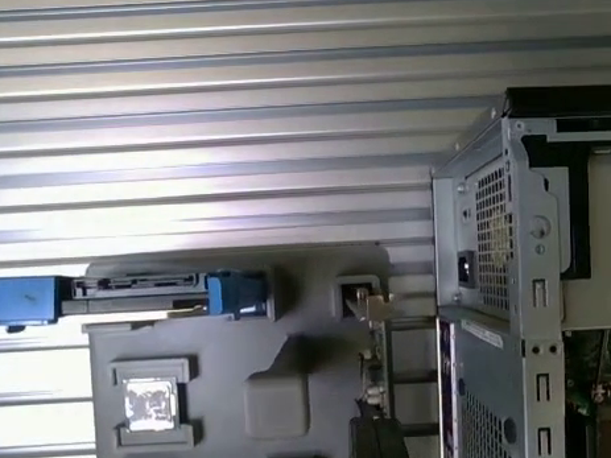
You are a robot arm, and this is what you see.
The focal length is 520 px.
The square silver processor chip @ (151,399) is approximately 37mm in width.
